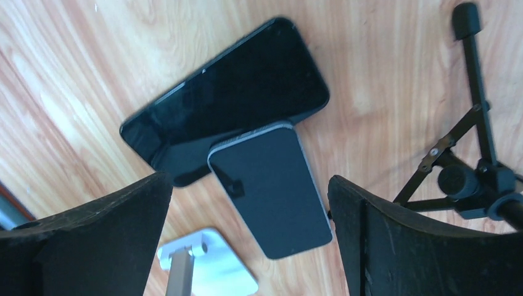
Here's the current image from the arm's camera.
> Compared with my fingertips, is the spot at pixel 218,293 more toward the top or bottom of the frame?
Bottom.
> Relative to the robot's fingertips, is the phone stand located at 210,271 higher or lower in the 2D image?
Lower.
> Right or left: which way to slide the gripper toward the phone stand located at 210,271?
Left.
